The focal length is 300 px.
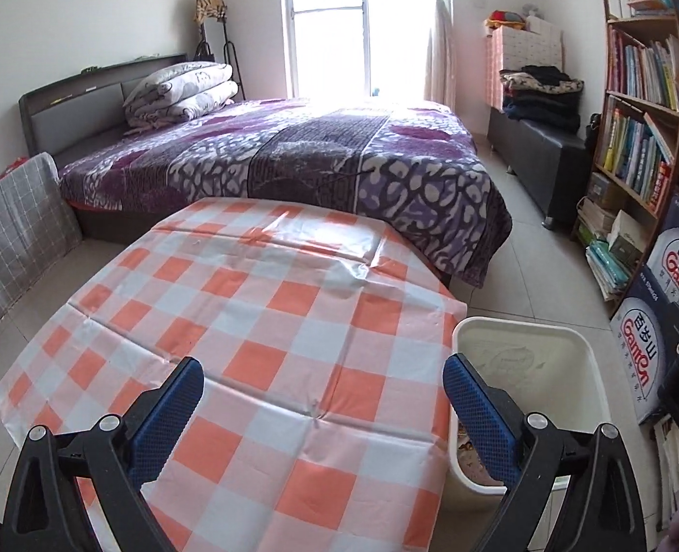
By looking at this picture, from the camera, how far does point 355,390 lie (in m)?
0.288

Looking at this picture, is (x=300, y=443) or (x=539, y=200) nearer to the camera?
(x=300, y=443)

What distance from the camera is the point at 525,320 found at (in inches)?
27.22

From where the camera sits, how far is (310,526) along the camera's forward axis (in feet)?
0.589

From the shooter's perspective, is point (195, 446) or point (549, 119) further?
point (549, 119)

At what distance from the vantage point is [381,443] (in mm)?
241

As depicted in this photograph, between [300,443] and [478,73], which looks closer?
[300,443]

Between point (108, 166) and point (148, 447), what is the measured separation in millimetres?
1243

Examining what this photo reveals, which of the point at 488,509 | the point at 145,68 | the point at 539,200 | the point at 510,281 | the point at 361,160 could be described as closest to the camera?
the point at 488,509

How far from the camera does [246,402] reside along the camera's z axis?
27.4 centimetres

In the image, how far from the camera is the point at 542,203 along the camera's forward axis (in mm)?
1065

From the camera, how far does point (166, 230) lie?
1.750 feet

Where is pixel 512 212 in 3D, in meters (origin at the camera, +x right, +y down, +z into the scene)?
(0.792, -0.286, 1.181)

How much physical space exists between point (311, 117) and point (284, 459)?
1080mm

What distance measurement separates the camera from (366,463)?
22.7cm

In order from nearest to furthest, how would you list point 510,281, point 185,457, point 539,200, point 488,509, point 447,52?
point 185,457
point 488,509
point 510,281
point 539,200
point 447,52

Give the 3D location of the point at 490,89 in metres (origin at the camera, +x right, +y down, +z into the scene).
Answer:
(1.165, -1.410, 1.735)

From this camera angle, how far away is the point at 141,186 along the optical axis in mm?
759

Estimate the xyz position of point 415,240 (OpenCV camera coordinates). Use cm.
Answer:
(16.2, -7.6, 61.6)

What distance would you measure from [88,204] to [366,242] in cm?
116.6

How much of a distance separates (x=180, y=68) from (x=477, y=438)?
212.2 cm

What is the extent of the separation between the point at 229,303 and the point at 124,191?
0.772 meters

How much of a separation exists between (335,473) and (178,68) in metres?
2.090
